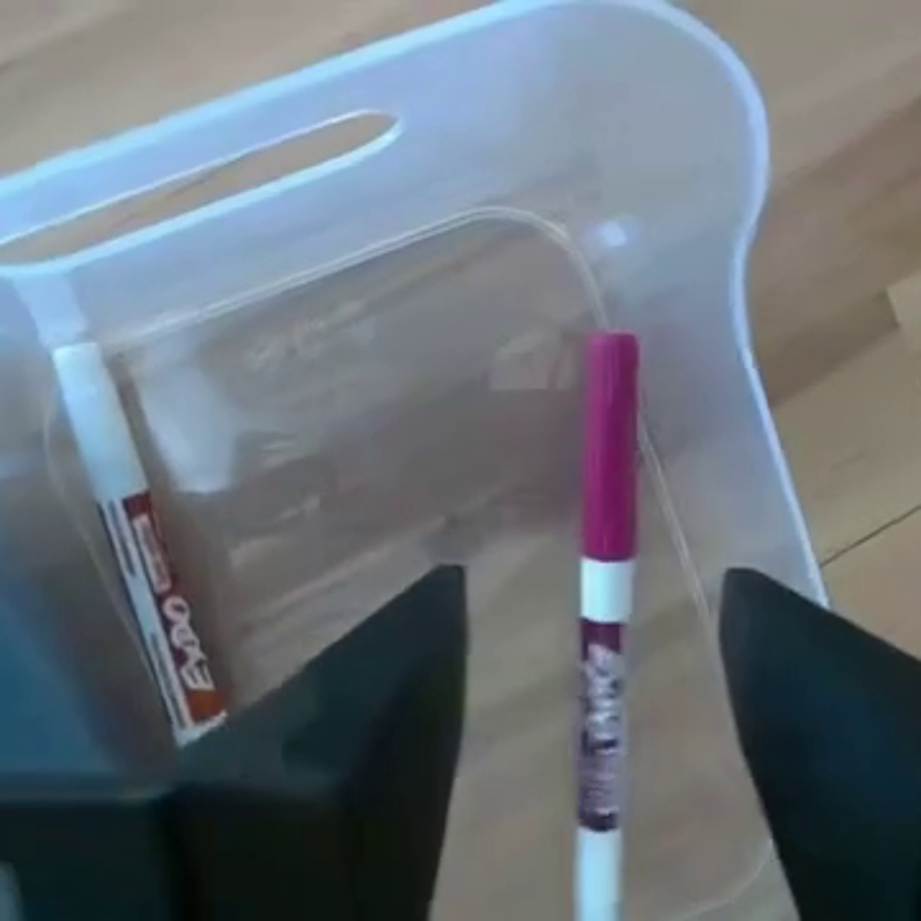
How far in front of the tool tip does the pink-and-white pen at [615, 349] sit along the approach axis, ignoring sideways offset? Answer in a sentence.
Projected onto the approach axis, the distance from the fingertips to the pink-and-white pen at [615, 349] comes to 0.067 m.

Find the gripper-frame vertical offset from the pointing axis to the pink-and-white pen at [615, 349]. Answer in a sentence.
The up/down offset of the pink-and-white pen at [615, 349] from the tool axis, in the tool frame, is 0.021 m up.

